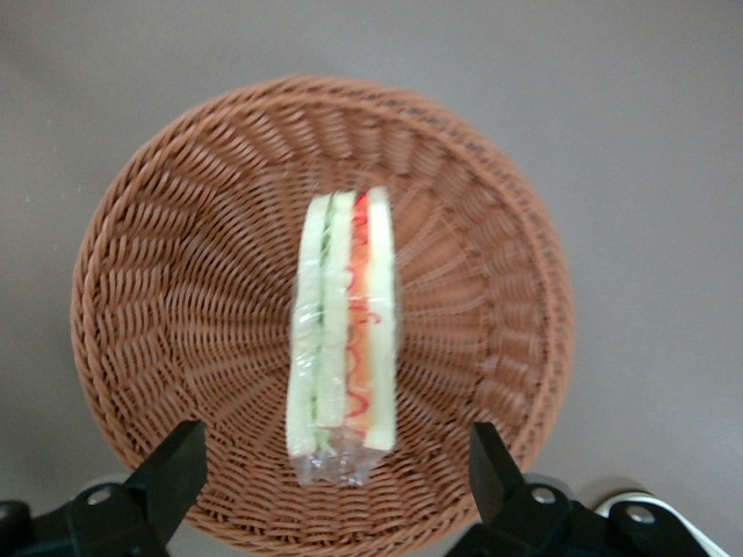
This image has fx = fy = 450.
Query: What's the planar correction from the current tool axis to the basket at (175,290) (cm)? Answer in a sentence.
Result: To center the basket at (175,290) on the tool axis, the gripper moves 12.1 cm left and 2.4 cm up.
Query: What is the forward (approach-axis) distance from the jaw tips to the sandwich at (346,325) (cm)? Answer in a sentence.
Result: Along where the gripper points, the separation between its tips and the sandwich at (346,325) is 5.2 cm.
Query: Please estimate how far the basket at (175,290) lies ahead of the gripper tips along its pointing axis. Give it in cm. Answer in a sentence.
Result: The forward distance from the fingertips along the tool axis to the basket at (175,290) is 14.6 cm.
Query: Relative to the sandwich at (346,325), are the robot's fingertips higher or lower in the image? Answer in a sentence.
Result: The robot's fingertips are lower in the image.
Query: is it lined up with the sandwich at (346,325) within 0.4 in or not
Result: no
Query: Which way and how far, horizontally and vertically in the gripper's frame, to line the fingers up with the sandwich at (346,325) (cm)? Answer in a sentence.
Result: In the tool frame, pointing the fingers straight at the sandwich at (346,325) calls for a shift of 0.1 cm left and 2.5 cm up.
